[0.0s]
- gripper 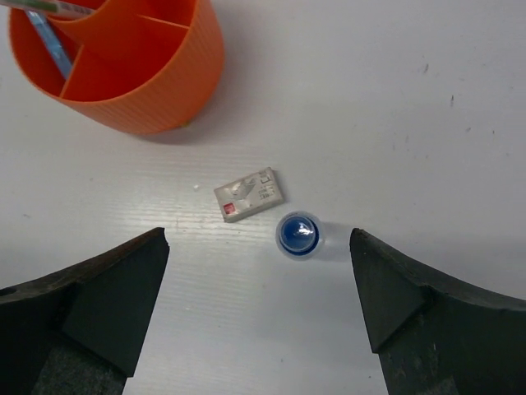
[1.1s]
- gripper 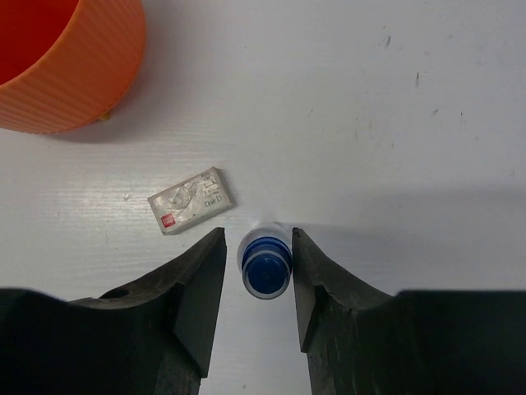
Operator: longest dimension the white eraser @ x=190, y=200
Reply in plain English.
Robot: Somewhere around 5.4 cm.
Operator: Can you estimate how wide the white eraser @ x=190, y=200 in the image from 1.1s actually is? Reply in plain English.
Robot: Something like 3.1 cm.
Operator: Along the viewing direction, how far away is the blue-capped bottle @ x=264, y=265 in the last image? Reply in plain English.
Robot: Somewhere near 11.8 cm.
